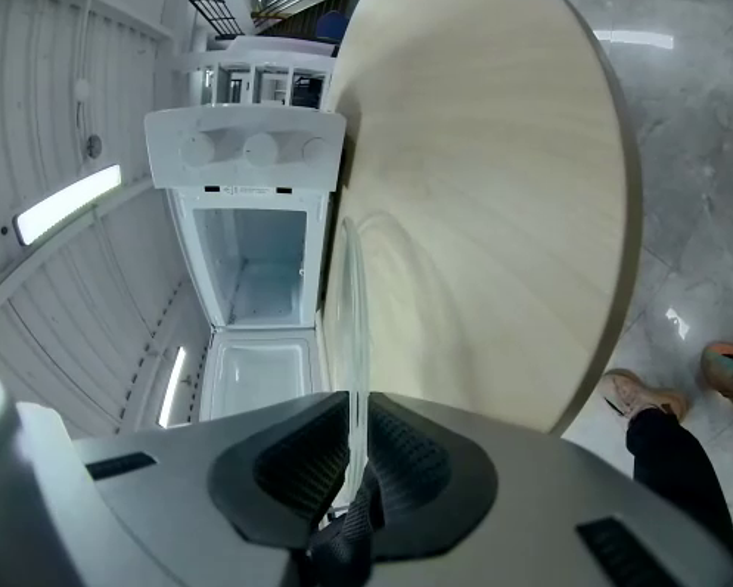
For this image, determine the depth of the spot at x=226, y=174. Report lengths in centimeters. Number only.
22.6

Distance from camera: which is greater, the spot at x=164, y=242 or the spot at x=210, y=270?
spot at x=164, y=242

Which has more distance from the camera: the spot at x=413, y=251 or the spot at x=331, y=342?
spot at x=331, y=342

